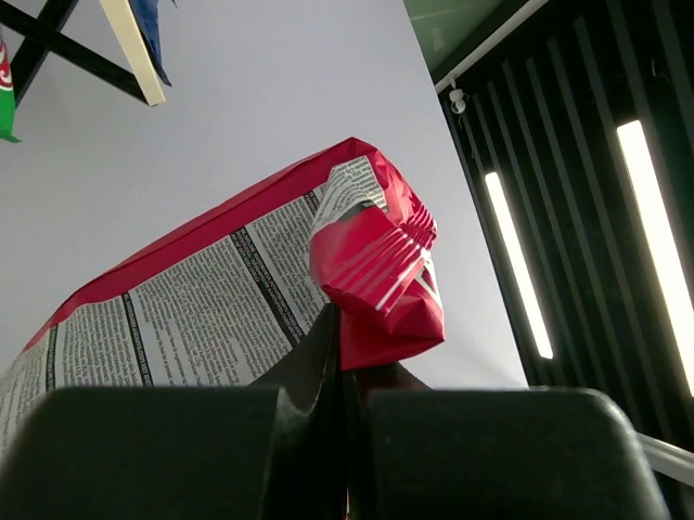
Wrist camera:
Any shelf in view?
yep
Could you estimate how far pixel (454, 46) is from the camera? Measure in centimetres. Digits only.
203
Looking at this photo, what's the depth of pixel (518, 245)? Measure in centimetres. Digits only.
243
